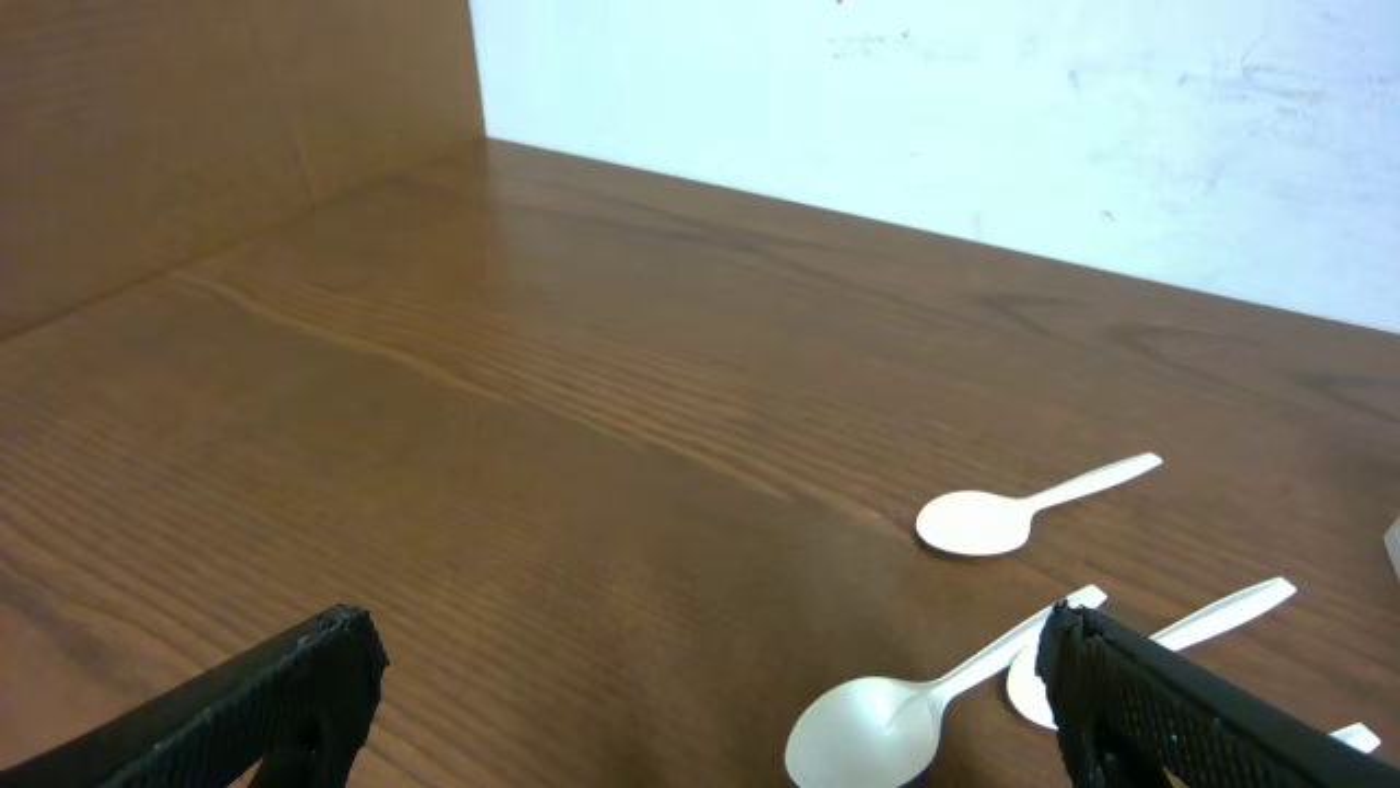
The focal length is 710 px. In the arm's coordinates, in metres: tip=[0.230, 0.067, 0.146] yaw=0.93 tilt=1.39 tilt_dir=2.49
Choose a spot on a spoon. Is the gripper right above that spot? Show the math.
Spoon: pixel (862, 740)
Where the gripper would land: below the image
Error right in the image ≈ 0.062 m
Error up in the image ≈ 0.065 m
Image right, in the arm's axes = (cos(yaw), sin(yaw)) = (cos(0.93), sin(0.93)) = (0.598, 0.802)
Image up, in the arm's axes = (-sin(yaw), cos(yaw)) = (-0.802, 0.598)
Move = error right · image right + error up · image up = 0.062 · (0.598, 0.802) + 0.065 · (-0.802, 0.598) = (-0.015, 0.089) m
Target = tip + move = (0.230, 0.067) + (-0.015, 0.089) = (0.215, 0.156) m
Length of the move = √((-0.015)² + 0.089²) = 0.090 m
Lined up (within 0.02 m)? 0.090 ≥ 0.02, so no
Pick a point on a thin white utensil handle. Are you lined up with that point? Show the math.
Thin white utensil handle: pixel (1261, 598)
Where the gripper would land: below the image
Error right in the image ≈ 0.249 m
Error up in the image ≈ 0.137 m
Image right, in the arm's axes = (cos(yaw), sin(yaw)) = (cos(0.93), sin(0.93)) = (0.598, 0.802)
Image up, in the arm's axes = (-sin(yaw), cos(yaw)) = (-0.802, 0.598)
Move = error right · image right + error up · image up = 0.249 · (0.598, 0.802) + 0.137 · (-0.802, 0.598) = (0.039, 0.282) m
Target = tip + move = (0.230, 0.067) + (0.039, 0.282) = (0.269, 0.349) m
Length of the move = √(0.039² + 0.282²) = 0.285 m
Lined up (within 0.02 m)? 0.285 ≥ 0.02, so no
